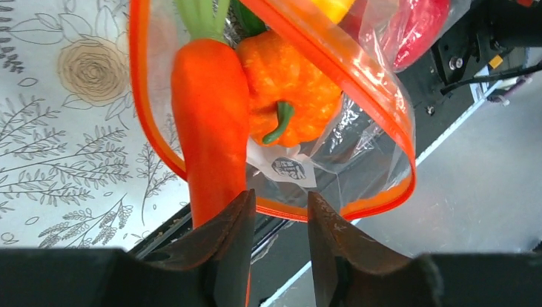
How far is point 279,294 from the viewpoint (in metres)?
0.322

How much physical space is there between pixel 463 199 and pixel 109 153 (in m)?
0.428

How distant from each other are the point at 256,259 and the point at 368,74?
0.238m

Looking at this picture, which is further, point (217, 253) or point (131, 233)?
point (131, 233)

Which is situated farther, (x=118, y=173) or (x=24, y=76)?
(x=118, y=173)

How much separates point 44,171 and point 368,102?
21.1 cm

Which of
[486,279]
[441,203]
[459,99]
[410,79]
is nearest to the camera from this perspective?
[486,279]

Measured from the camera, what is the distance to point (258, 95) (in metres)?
0.195

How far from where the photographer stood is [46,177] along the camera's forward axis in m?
0.211

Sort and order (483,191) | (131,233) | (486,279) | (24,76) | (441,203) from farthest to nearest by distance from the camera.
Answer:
(483,191) → (441,203) → (131,233) → (24,76) → (486,279)

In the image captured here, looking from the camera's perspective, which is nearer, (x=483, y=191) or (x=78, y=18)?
(x=78, y=18)

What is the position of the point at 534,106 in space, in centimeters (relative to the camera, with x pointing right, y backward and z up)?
(37.6, -43.3, 6.7)

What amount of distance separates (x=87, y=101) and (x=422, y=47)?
23.4 cm

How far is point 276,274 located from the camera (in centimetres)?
31.2

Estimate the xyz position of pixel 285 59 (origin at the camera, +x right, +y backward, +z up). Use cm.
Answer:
(0.9, -18.9, 5.5)

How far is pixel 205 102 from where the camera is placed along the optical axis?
0.531 ft

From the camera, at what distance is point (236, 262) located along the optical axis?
9.0 cm

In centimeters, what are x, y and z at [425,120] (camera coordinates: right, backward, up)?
(16.9, -34.0, 3.6)

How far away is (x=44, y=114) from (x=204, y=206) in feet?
0.412

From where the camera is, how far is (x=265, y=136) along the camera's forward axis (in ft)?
0.701

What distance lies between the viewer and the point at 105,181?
0.227 metres

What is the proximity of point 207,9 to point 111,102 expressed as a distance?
0.090 metres

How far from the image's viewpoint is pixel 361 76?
0.311 ft
